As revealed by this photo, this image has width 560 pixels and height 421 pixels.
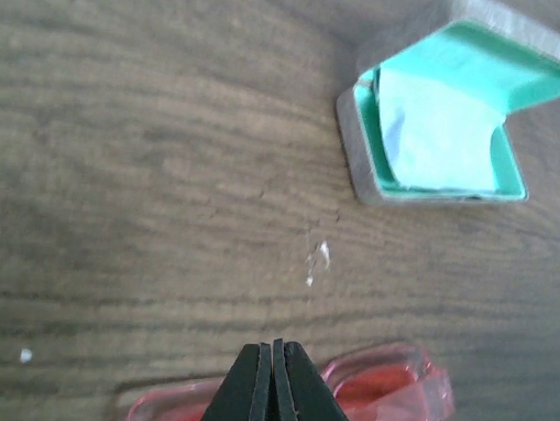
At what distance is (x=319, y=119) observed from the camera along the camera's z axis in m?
0.233

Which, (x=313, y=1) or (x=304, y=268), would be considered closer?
(x=304, y=268)

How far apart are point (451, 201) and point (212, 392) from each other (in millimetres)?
176

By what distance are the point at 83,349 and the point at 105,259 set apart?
0.030 meters

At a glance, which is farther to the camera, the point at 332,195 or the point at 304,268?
the point at 332,195

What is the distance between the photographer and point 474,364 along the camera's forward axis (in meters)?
0.244

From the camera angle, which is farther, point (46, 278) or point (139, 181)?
point (139, 181)

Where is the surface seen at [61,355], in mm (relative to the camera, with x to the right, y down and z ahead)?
(-68, 45, 130)

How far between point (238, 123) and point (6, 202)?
0.102 meters

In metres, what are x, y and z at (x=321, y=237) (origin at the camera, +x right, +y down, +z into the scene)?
(0.020, 0.013, 0.208)

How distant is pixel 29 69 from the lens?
152 millimetres

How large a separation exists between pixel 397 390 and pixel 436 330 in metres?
0.049

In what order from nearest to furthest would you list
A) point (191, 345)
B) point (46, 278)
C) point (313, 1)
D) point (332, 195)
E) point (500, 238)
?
point (46, 278) < point (191, 345) < point (332, 195) < point (313, 1) < point (500, 238)

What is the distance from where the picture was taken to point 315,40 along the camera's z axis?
253 millimetres

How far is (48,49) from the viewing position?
15.8 cm

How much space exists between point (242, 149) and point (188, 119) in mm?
28

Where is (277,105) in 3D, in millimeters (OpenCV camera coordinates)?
(-1, -53, 219)

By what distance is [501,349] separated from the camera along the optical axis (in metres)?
0.263

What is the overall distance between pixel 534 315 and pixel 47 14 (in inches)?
12.99

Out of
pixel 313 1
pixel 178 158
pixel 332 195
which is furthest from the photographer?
pixel 313 1

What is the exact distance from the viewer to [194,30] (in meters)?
0.203

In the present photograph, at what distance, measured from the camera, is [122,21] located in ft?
0.594

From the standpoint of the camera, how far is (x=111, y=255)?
0.488 ft
